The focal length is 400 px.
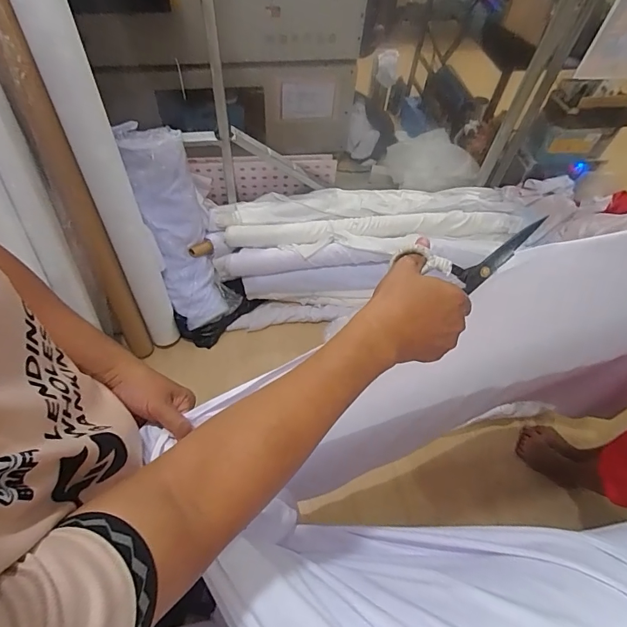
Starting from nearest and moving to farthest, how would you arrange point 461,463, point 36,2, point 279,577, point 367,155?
point 279,577 < point 36,2 < point 461,463 < point 367,155

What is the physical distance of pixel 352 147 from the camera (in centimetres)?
243.3

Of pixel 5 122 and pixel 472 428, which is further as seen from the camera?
pixel 472 428

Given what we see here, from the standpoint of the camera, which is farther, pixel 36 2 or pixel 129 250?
pixel 129 250

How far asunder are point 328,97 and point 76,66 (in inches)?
47.76

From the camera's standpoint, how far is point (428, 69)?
8.077 ft

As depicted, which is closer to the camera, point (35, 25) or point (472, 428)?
point (35, 25)

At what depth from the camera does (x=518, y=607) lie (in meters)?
0.448

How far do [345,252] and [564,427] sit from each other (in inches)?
43.63

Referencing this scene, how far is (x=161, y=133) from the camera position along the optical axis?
4.572ft

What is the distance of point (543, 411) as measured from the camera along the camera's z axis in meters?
1.582

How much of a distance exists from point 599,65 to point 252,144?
1263 millimetres

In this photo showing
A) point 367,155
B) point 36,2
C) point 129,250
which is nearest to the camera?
point 36,2

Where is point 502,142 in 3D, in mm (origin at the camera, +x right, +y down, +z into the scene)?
(840, -763, 1801)

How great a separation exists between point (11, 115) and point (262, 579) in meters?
1.241

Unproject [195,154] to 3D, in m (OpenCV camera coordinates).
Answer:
(-0.477, -0.640, 1.630)

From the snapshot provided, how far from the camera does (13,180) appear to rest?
1.092 metres

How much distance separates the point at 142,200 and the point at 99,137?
0.281 metres

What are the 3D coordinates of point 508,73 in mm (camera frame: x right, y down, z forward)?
(817, -1008, 1700)

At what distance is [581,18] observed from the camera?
140.6cm

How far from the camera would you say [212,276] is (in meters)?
1.694

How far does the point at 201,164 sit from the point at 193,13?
0.597m

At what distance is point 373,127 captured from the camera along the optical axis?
237.9cm
